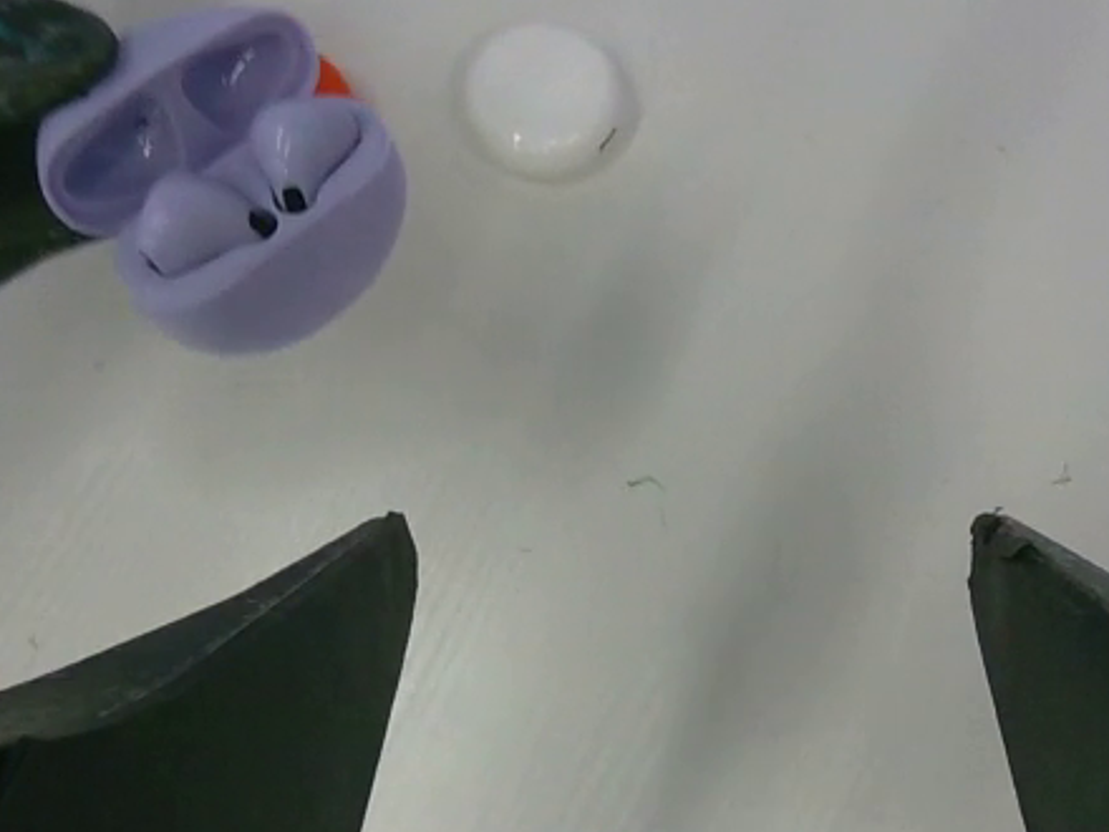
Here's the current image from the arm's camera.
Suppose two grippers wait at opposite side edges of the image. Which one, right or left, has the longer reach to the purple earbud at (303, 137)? right
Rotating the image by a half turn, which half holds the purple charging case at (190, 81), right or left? right
